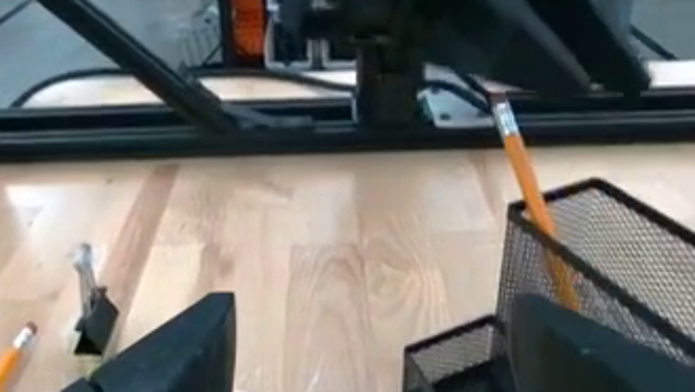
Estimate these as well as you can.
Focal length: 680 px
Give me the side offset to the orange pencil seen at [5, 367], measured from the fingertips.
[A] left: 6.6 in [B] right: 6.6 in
[A]
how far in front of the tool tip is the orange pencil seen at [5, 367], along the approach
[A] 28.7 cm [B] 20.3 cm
[B]
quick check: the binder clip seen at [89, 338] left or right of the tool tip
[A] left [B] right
[A]
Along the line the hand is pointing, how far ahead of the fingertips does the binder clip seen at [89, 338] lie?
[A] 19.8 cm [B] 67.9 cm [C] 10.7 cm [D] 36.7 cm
[A]
